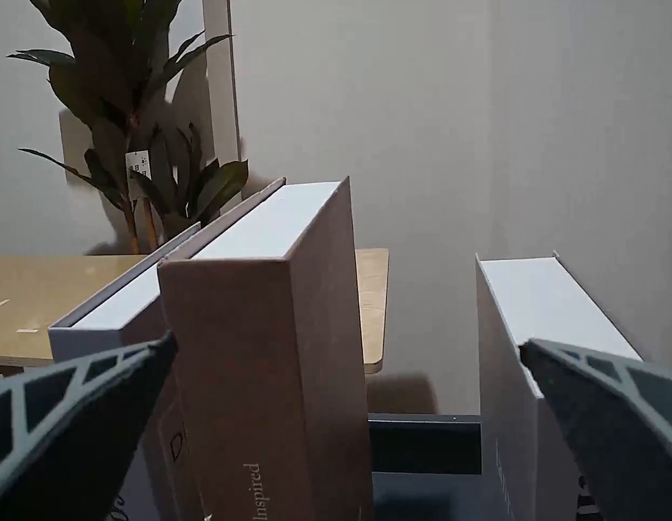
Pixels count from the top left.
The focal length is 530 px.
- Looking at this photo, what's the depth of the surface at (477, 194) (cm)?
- 155.7 centimeters
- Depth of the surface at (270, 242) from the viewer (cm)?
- 16.9 centimeters
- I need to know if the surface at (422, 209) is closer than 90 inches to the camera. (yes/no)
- Yes
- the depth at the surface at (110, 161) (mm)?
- 1307 millimeters
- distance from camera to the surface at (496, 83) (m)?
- 1.423 meters
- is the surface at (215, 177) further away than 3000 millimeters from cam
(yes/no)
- No
